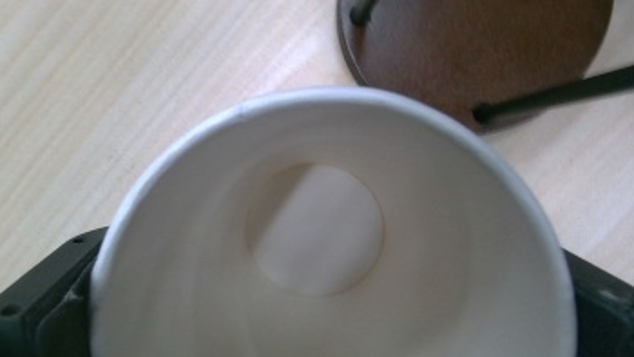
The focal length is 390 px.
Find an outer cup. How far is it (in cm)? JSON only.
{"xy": [393, 332], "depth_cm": 10.2}
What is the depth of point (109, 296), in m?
0.069
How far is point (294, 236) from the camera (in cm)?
15.4
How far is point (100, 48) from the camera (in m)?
0.176
